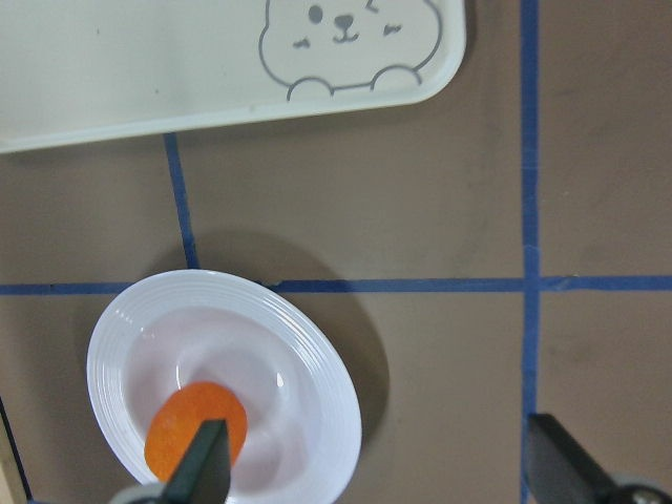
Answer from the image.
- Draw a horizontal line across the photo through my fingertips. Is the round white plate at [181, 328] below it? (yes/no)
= No
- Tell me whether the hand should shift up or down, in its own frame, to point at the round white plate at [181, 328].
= down
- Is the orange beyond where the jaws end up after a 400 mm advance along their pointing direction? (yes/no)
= No
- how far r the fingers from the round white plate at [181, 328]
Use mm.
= 252
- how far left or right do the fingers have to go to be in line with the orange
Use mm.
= left by 113
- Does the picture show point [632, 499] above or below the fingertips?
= Below
